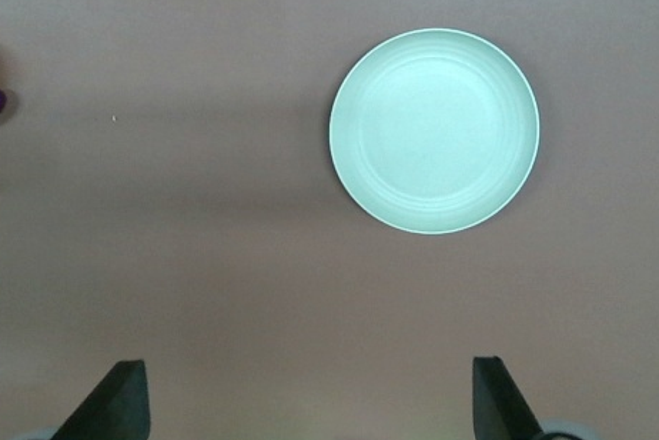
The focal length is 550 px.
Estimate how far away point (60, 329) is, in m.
0.713
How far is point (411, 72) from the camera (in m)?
0.596
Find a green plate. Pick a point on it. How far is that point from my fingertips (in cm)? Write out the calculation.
Where the fingertips would meet: pixel (310, 367), depth ≈ 16.4 cm
Green plate: pixel (434, 129), depth ≈ 60.8 cm
Ahead = object depth − fingertip depth = 60.8 − 16.4 = 44.4 cm
Right of the fingertips ≈ 10.7 cm
Down from the fingertips ≈ -10.1 cm
Total distance = √(ahead² + right² + down²) = √(44.4² + 10.7² + (-10.1)²) = 46.8 cm
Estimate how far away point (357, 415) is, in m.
0.710
